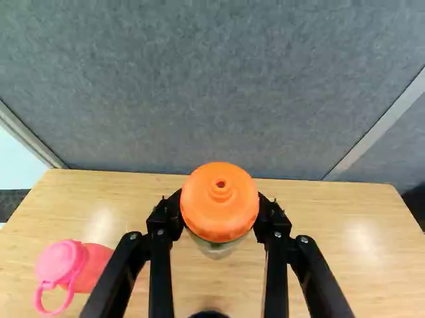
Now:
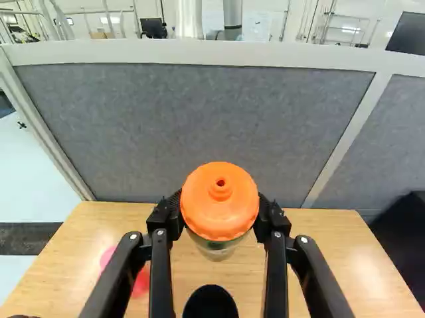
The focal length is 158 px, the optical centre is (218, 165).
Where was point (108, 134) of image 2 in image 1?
[51, 68]
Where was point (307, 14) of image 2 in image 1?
out of view
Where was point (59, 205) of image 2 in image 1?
hidden
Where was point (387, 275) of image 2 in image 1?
[423, 265]
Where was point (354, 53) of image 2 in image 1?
out of view
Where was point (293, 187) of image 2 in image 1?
[319, 155]
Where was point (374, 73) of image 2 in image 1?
out of view
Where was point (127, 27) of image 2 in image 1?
out of view
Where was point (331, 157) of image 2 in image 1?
[385, 112]
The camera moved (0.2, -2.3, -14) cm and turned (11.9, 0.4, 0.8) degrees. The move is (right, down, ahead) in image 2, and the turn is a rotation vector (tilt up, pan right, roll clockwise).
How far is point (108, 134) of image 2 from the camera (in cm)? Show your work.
Same point in image 1: (51, 68)
Lens distortion: too large to triangulate
Depth by eye: about 43.9 cm
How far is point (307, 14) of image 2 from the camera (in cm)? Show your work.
Same point in image 1: out of view, so can't triangulate
Depth by eye: about 391.8 cm
